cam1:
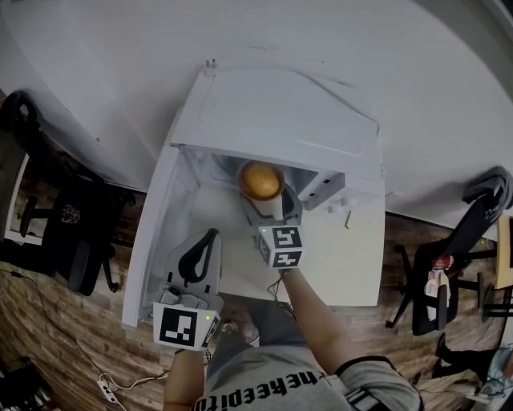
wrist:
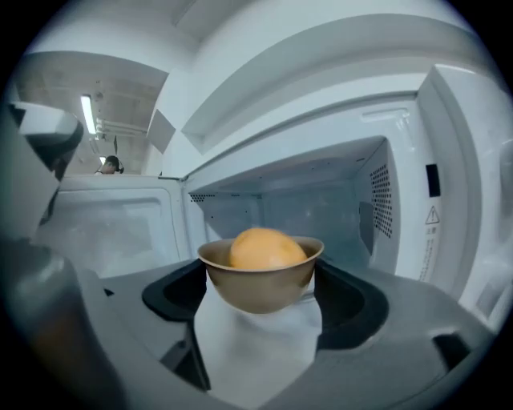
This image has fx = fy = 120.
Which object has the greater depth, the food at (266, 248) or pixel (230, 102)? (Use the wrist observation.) Pixel (230, 102)
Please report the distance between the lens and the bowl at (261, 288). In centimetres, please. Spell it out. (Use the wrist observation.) Six centimetres
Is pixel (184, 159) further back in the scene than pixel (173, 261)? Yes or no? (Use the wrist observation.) Yes
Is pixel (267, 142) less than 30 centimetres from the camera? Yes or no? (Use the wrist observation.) Yes
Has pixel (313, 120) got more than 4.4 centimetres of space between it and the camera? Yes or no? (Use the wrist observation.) Yes
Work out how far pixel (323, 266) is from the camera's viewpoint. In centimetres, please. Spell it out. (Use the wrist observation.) Six centimetres
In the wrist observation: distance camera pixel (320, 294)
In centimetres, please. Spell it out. Six centimetres
